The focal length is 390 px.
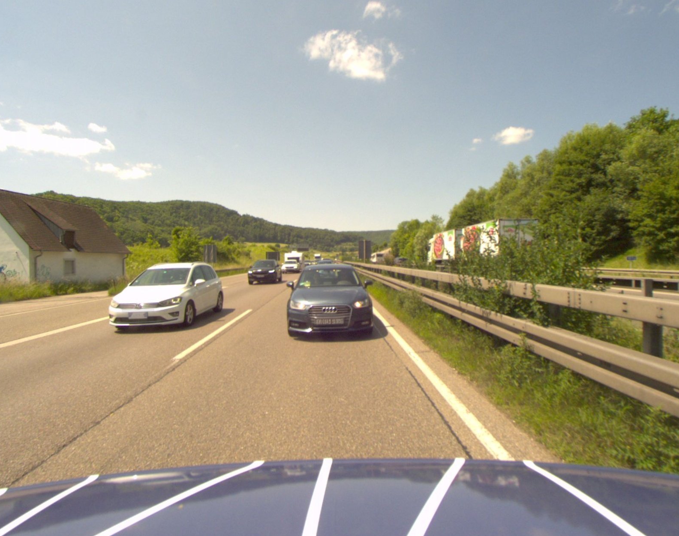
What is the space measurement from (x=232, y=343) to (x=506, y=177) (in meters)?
63.4

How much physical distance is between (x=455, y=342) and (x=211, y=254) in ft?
128

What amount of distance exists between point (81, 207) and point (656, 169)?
47.9 meters

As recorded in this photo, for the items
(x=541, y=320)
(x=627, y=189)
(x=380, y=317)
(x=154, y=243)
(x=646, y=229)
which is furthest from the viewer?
(x=154, y=243)

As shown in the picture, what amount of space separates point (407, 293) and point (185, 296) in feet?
18.6

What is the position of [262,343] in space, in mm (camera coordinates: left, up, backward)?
(1565, -1518, -7763)

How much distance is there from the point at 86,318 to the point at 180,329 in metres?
5.69

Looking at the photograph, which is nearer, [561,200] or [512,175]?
[561,200]

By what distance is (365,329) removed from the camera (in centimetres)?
779

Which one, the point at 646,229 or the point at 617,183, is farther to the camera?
the point at 617,183

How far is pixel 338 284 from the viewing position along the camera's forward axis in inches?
382

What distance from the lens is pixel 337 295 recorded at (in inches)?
315

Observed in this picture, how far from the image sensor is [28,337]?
9.24 m

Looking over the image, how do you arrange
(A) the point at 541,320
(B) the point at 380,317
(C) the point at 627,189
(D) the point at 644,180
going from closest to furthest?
1. (A) the point at 541,320
2. (B) the point at 380,317
3. (D) the point at 644,180
4. (C) the point at 627,189

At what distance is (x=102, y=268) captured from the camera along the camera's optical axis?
102 ft

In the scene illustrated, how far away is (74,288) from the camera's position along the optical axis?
25870 mm

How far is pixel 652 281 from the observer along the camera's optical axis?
23800 millimetres

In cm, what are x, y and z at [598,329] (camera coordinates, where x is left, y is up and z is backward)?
(-227, -54, -352)

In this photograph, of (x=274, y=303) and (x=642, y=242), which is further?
(x=642, y=242)

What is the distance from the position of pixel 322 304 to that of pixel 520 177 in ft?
206

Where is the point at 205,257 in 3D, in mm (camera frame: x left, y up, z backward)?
(17099, 1333, -48696)

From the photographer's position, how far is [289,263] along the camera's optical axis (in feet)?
146

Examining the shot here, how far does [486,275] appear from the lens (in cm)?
654
